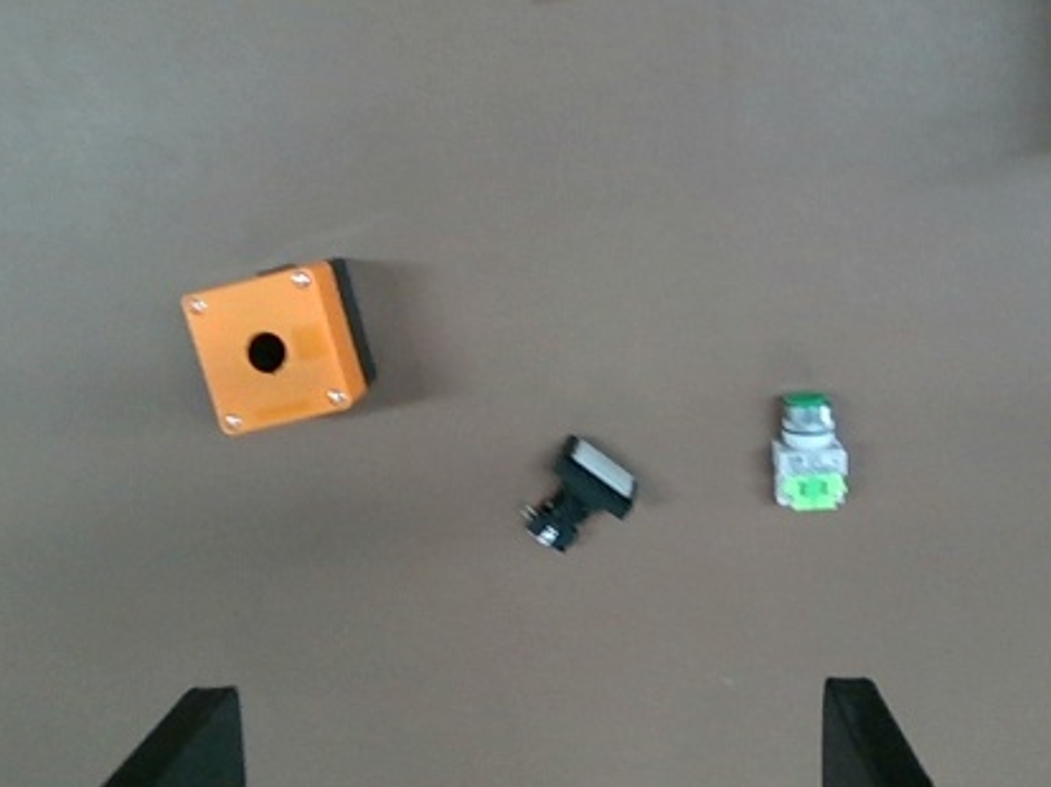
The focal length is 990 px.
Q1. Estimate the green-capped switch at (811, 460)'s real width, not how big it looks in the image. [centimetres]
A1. 4.0 centimetres

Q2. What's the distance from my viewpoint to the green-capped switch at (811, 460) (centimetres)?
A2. 55.4 centimetres

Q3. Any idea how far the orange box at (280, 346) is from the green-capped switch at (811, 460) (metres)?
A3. 0.296 metres

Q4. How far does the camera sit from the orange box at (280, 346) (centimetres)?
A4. 51.7 centimetres

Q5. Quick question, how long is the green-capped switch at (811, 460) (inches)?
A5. 2.7 inches

